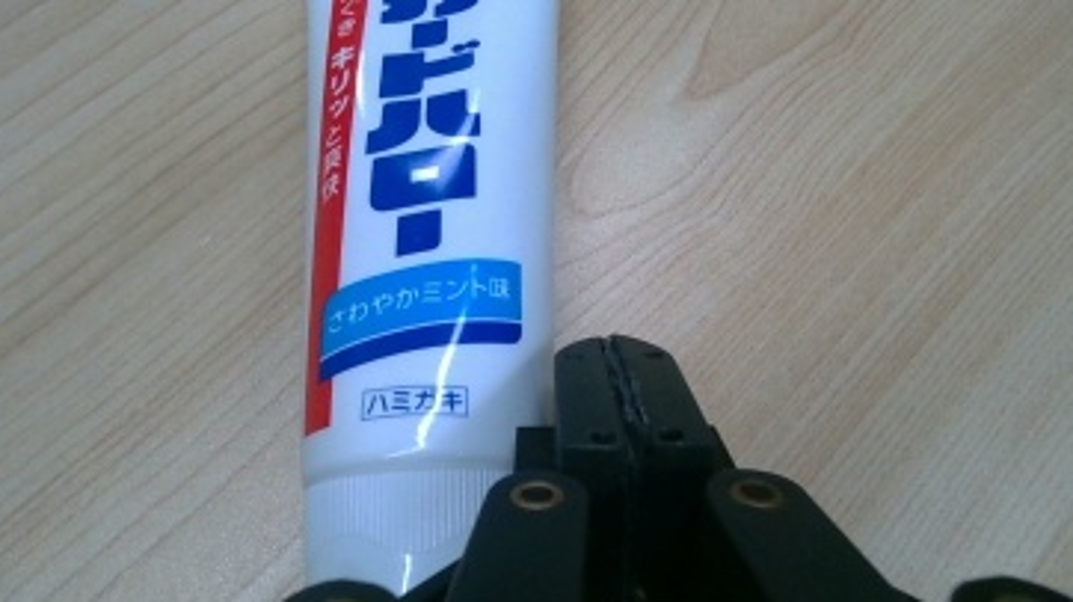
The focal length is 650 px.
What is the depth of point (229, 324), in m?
0.130
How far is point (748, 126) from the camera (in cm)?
15.1
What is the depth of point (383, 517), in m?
0.085
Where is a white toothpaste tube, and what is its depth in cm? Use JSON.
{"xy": [431, 72], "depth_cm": 11.7}
